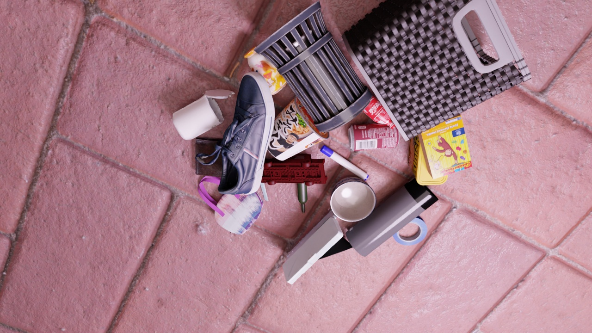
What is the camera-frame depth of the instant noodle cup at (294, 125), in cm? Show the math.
Edges: (270, 154), (311, 117)
Physical size across the view ≈ 12.7 cm
Size in the image = √((311 - 270)² + (154 - 117)²) = 55 px
Focal length ≈ 420 px
Distance = focal length × physical size / size in the image = 420 × 12.7 / 55 = 97.0 cm
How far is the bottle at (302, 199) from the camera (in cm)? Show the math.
Edges: (302, 183), (303, 212)
Physical size across the view ≈ 7.7 cm
Size in the image = √((303 - 302)² + (212 - 183)²) = 29 px
Distance = focal length × physical size / size in the image = 420 × 7.7 / 29 = 111.5 cm
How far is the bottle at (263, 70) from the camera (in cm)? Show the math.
Edges: (249, 51), (281, 90)
Physical size across the view ≈ 11.3 cm
Size in the image = √((281 - 249)² + (90 - 51)²) = 50 px
Distance = focal length × physical size / size in the image = 420 × 11.3 / 50 = 94.9 cm
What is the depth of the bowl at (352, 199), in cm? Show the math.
Edges: (330, 199), (376, 199)
Physical size across the view ≈ 11.8 cm
Size in the image = 376 - 330 = 46 px
Distance = focal length × physical size / size in the image = 420 × 11.8 / 46 = 107.7 cm
